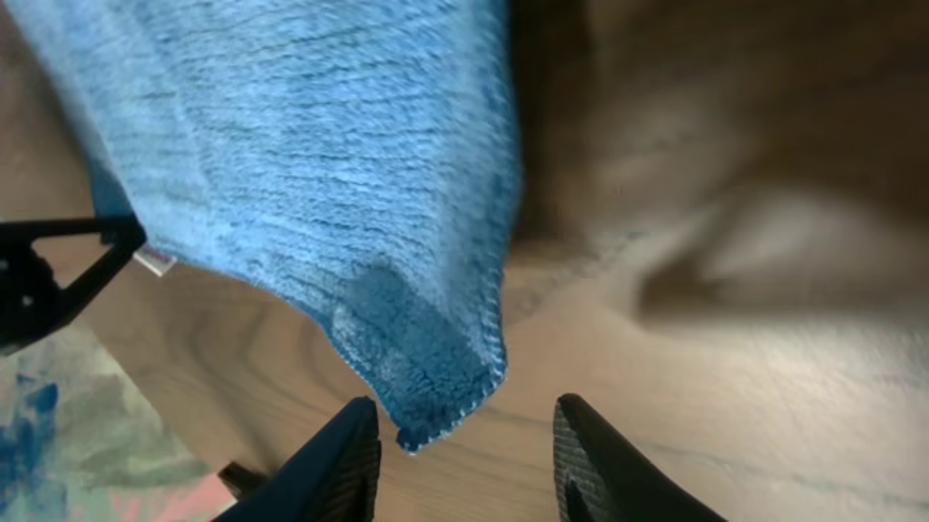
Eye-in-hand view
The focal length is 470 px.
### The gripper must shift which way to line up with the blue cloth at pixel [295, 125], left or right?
Left.

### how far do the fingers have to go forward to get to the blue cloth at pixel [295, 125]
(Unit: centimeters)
~6.6 centimeters.

